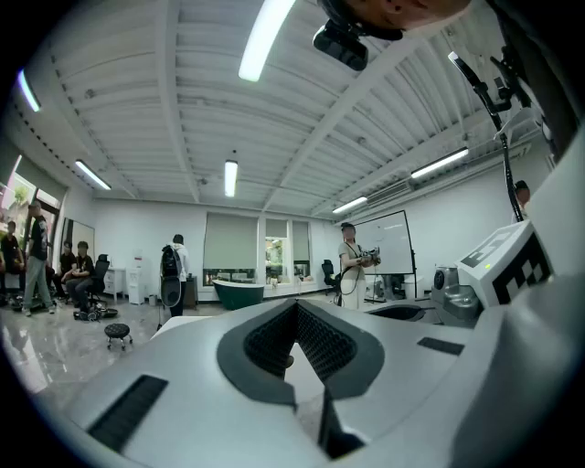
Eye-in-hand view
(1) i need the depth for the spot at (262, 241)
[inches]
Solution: 168.0 inches
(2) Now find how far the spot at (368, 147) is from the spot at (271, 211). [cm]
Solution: 339.3 centimeters
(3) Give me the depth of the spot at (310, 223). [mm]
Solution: 5125 millimeters
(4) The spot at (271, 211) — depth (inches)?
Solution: 180.1 inches
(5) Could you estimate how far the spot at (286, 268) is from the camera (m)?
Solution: 4.511 meters
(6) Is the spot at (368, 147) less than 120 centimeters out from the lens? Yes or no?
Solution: No
